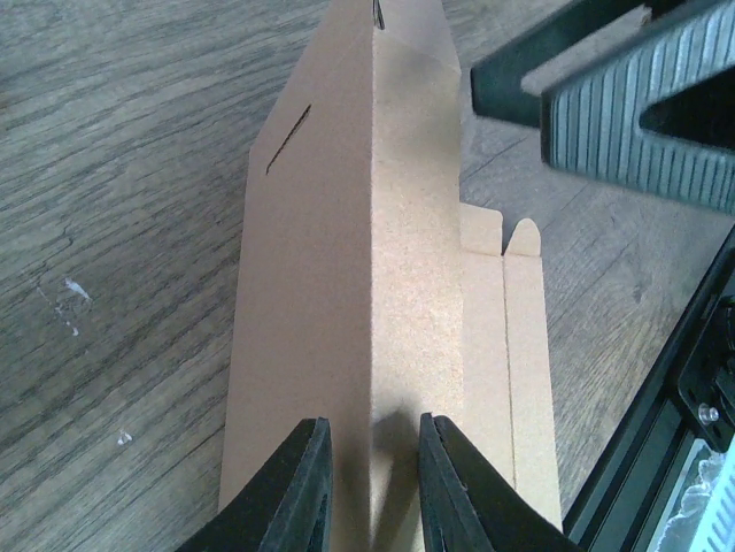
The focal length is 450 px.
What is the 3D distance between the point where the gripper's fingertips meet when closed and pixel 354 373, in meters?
0.016

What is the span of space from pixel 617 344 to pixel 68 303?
1.096 ft

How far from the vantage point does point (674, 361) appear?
34.2 cm

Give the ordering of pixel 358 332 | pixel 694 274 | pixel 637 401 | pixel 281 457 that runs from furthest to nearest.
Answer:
pixel 694 274, pixel 637 401, pixel 358 332, pixel 281 457

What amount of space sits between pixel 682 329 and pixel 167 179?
0.387 meters

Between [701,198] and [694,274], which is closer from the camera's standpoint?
[701,198]

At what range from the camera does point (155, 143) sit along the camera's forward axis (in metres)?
0.210

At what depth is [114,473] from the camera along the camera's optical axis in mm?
175

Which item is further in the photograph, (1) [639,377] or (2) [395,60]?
(1) [639,377]

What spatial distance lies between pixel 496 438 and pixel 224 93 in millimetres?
237

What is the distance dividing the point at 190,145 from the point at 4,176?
0.246 feet

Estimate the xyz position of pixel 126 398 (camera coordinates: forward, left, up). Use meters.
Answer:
(0.182, 0.100, -0.048)

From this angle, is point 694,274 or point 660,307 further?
point 694,274

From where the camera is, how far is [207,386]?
197 millimetres

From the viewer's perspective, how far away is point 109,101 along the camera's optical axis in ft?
0.672

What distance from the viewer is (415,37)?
118 mm

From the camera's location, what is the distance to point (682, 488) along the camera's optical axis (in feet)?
1.027

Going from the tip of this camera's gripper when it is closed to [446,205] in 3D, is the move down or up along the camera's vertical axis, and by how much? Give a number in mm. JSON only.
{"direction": "up", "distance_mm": 53}

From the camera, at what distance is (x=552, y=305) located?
0.302 meters

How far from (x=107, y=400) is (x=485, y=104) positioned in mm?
179

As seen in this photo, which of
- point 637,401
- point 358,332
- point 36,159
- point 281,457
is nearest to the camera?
point 281,457

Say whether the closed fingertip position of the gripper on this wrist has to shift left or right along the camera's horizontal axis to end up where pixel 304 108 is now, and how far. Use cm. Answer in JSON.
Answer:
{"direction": "left", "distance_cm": 2.3}

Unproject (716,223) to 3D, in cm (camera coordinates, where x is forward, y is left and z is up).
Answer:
(42.2, -32.6, 5.3)

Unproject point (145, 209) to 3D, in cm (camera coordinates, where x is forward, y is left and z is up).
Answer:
(20.2, 10.2, 3.2)

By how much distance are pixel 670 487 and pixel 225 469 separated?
11.91 inches

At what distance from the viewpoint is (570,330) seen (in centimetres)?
30.4

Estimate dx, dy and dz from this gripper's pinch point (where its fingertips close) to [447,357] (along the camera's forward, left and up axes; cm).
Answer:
(0.7, -1.6, 1.7)
